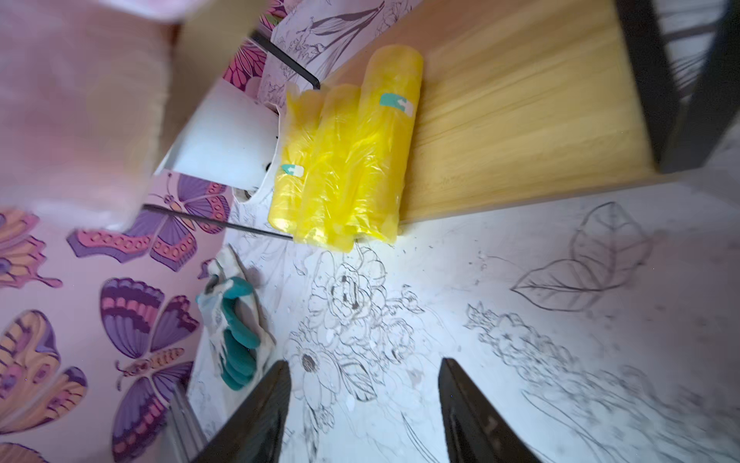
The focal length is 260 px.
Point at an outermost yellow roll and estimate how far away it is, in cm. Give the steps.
Location: (391, 84)
Edge pixels: (366, 234), (397, 45)
Apparent size = √((397 - 366)² + (234 - 45)²) = 192 px
Physical size ≈ 14.2 cm
Depth = focal length × physical size / apparent size = 260 × 14.2 / 192 = 19.2 cm
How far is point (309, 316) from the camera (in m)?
0.28
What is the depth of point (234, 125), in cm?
35.2
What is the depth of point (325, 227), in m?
0.21
